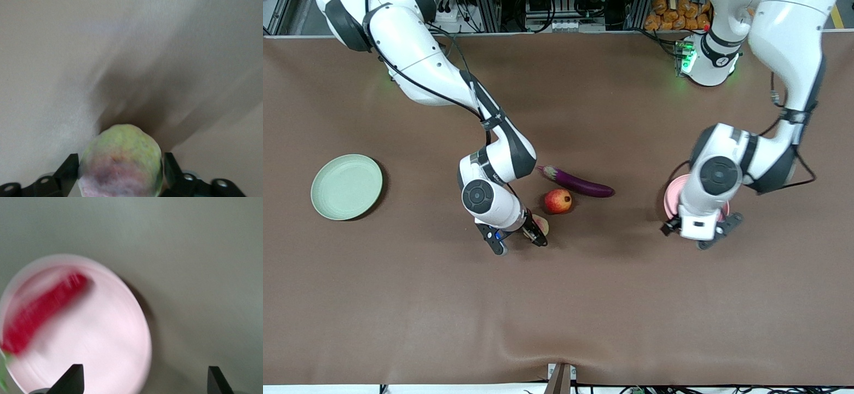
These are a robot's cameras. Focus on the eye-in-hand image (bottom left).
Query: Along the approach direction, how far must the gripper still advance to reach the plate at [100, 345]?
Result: 0.103 m
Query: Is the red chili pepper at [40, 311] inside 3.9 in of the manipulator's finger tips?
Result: no
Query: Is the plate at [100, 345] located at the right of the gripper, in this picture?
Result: no
